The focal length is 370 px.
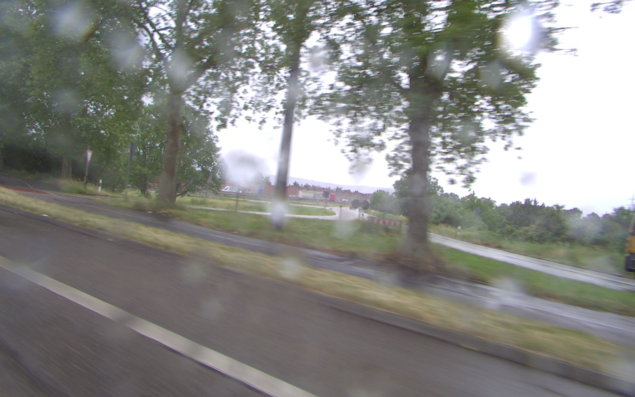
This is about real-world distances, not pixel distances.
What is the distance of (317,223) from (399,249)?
13417 mm

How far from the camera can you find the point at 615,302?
823 cm

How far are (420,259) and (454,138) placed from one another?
4.52 metres

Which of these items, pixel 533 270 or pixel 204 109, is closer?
pixel 533 270

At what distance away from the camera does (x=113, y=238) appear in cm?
834

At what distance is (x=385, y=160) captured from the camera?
17463 millimetres

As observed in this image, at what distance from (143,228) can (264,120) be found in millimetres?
11402

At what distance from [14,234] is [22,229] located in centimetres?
84

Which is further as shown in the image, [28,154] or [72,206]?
[28,154]

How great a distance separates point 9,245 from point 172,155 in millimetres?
9399

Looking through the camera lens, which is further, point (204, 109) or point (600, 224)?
point (600, 224)

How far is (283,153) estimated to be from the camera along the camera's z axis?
571 inches

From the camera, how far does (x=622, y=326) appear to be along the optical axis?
6.44 metres

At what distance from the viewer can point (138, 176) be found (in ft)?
252

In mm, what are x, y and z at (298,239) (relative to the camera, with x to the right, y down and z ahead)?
(-608, 1292, 12080)

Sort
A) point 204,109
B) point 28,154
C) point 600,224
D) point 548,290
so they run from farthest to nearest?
point 28,154 → point 600,224 → point 204,109 → point 548,290

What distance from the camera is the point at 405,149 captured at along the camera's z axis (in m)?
17.1

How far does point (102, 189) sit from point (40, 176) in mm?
6384

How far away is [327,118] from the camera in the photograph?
27.2 feet

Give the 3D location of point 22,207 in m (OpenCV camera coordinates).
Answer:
(-9.02, 0.27, 11.20)

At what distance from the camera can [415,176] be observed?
9.82 m

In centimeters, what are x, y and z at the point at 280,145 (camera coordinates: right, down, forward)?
(-148, -203, 1462)

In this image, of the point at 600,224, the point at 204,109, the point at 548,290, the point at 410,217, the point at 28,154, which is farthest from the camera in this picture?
the point at 28,154
